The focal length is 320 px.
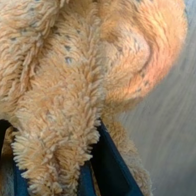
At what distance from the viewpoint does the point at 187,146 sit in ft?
1.602

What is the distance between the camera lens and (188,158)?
0.498 m

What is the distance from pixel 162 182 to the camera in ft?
1.682

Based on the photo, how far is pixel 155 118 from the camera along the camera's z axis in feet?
1.524
